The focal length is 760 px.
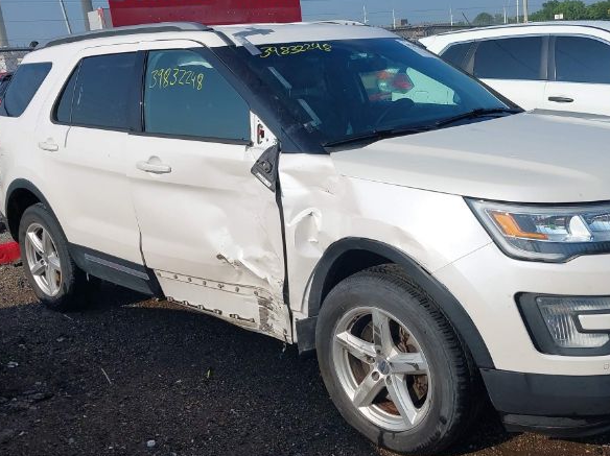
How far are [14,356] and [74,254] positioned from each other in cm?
72

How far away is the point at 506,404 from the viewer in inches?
110

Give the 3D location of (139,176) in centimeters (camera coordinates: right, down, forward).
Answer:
(-90, -28, 418)

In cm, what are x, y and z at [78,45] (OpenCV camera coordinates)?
(-146, -119, 502)

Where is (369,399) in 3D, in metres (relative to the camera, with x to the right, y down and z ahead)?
(0.28, 0.74, 3.28)

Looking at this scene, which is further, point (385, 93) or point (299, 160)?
point (385, 93)

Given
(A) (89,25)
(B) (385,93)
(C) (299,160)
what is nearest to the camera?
(C) (299,160)

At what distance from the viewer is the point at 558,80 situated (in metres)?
7.09

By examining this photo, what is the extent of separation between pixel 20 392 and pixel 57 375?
0.82 feet

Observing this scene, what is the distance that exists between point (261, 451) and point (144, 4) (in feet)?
10.6

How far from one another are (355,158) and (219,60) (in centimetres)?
101

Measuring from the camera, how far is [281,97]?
11.8 ft

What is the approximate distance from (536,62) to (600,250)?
16.7 ft

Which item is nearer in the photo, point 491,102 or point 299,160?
point 299,160

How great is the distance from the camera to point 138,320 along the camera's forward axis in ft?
17.1

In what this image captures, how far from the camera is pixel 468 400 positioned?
286 centimetres

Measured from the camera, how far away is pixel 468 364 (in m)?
2.85

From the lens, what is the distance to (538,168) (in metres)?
2.86

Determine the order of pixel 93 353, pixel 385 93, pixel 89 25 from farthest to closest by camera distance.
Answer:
pixel 89 25 > pixel 93 353 > pixel 385 93

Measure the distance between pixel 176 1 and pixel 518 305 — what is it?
3.58 meters

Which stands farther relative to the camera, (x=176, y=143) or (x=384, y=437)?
(x=176, y=143)

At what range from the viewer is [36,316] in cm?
548

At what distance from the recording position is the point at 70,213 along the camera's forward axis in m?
4.90
